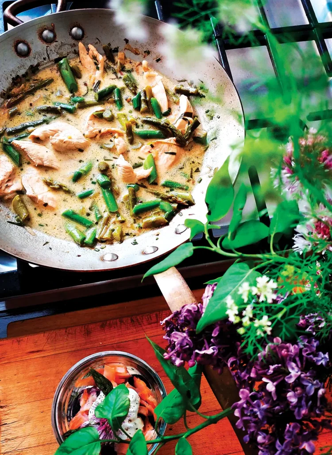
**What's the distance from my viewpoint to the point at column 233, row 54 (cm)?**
Somewhere near 85.2 centimeters.

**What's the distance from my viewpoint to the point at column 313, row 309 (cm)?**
Somewhere near 48.8 centimeters.

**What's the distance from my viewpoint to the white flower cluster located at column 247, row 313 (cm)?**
Somewhere near 46.1 centimeters.

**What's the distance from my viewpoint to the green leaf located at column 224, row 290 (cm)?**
Somewhere near 47.8 centimeters.

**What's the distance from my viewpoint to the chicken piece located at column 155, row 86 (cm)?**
Somewhere near 86.5 centimeters.

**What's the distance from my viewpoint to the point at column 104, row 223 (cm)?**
Somewhere near 79.1 centimeters.

